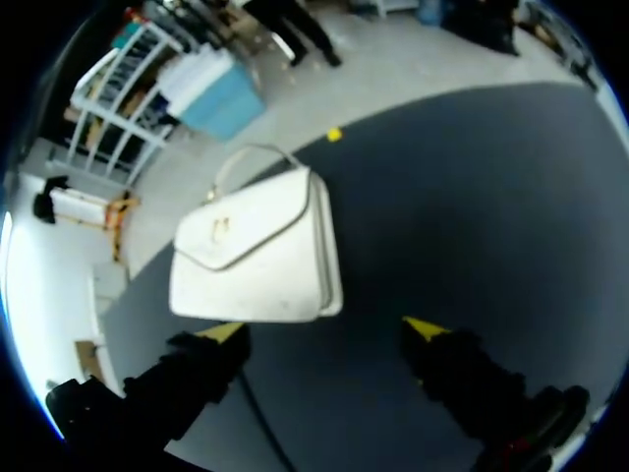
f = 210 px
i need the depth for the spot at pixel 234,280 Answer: 17.0 centimetres
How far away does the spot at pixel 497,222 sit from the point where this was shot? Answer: 15.3 centimetres
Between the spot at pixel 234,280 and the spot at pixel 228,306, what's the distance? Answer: 2.4 centimetres
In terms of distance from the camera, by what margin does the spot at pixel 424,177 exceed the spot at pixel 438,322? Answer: 2.6 centimetres
